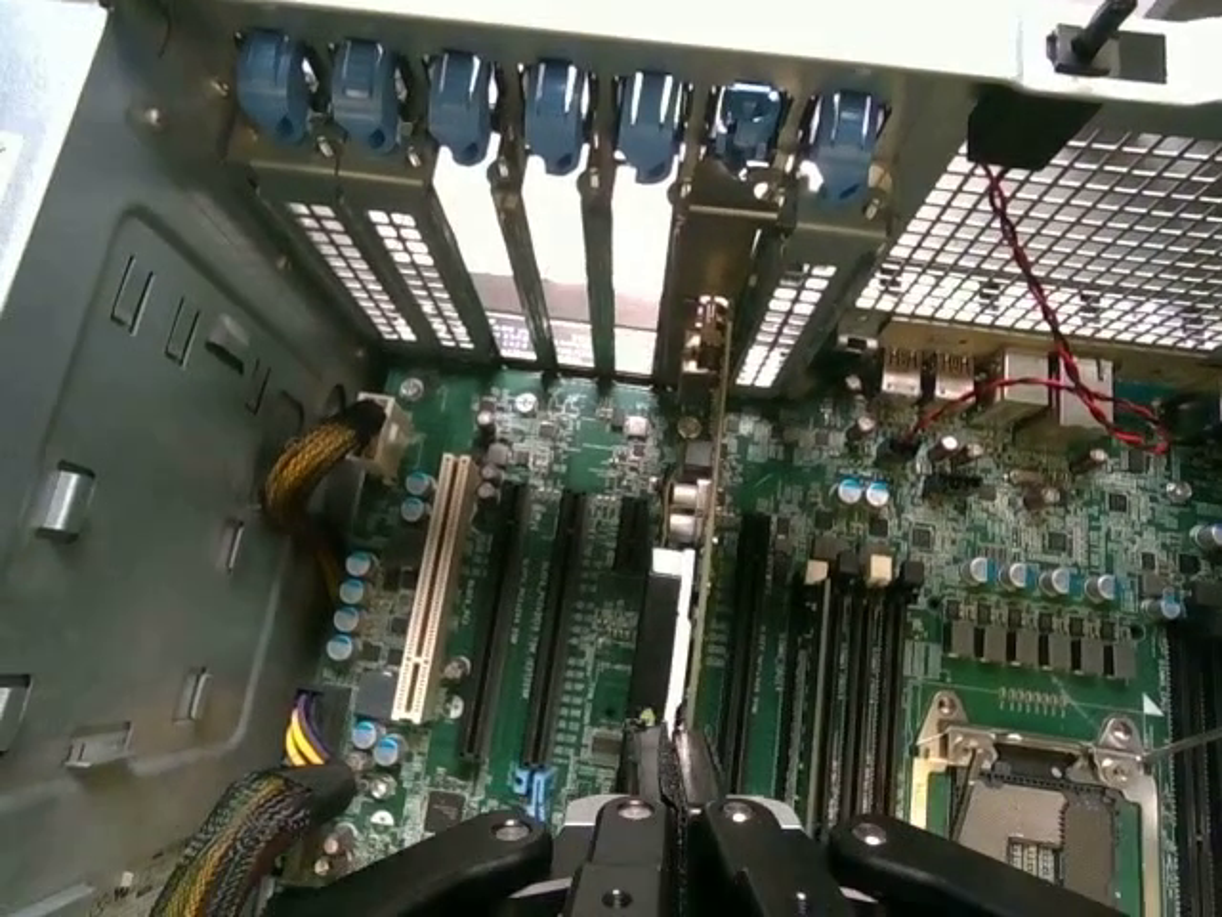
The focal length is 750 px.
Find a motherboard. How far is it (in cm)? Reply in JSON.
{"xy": [927, 629], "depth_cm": 24.8}
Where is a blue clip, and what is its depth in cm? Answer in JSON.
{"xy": [273, 94], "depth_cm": 15.6}
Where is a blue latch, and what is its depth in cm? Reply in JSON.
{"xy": [461, 106], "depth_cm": 15.4}
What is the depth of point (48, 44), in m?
0.131
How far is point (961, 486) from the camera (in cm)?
25.3
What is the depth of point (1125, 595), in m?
0.250
